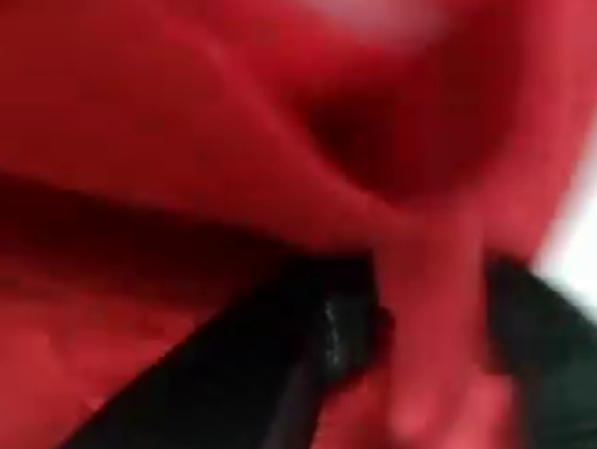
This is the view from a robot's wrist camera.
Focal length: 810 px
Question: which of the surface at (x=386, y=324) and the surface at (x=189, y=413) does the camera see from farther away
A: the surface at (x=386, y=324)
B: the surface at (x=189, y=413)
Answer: A

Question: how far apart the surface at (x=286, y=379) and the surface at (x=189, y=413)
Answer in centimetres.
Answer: 1.3 centimeters

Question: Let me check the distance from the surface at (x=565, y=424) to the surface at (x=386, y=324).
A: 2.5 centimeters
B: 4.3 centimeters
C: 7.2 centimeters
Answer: B

